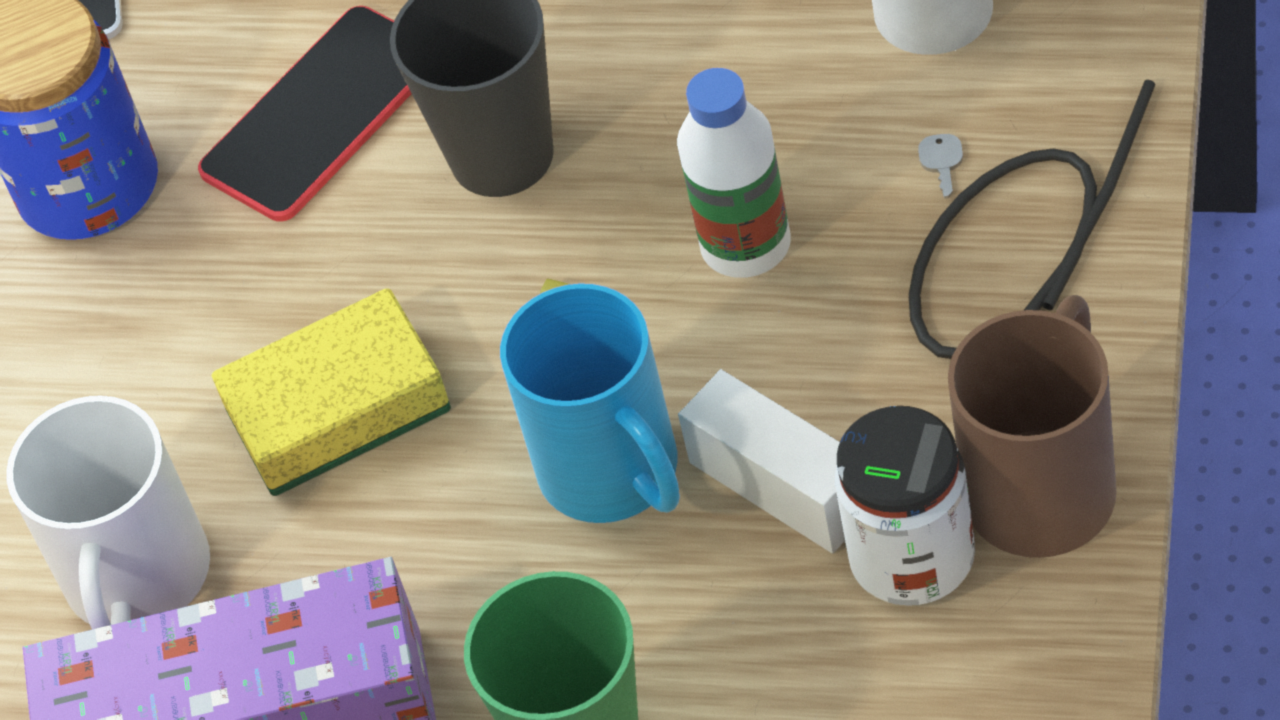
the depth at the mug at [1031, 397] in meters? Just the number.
1.81
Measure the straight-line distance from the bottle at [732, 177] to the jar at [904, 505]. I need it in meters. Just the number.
0.23
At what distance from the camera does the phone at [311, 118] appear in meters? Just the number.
2.02
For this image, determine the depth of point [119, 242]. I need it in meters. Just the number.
2.00
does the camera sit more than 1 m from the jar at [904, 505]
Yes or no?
yes
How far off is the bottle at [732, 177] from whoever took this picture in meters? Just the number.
1.85
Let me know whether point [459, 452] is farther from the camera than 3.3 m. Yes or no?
no
